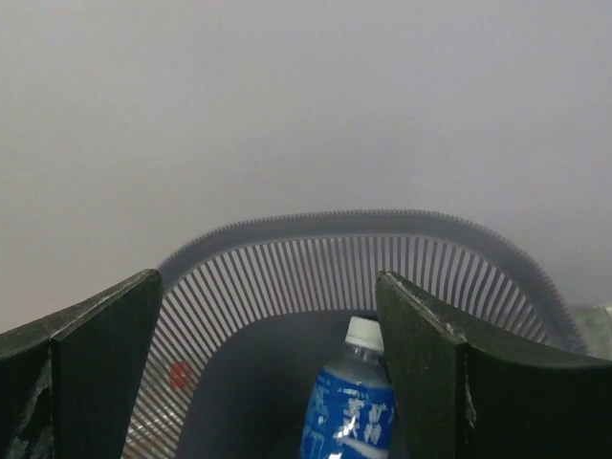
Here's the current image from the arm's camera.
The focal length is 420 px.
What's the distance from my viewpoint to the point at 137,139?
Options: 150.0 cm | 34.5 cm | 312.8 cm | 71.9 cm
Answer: 34.5 cm
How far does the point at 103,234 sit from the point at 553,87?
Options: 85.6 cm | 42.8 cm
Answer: 42.8 cm
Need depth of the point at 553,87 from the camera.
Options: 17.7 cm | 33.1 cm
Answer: 33.1 cm
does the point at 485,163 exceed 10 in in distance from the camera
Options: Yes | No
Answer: Yes
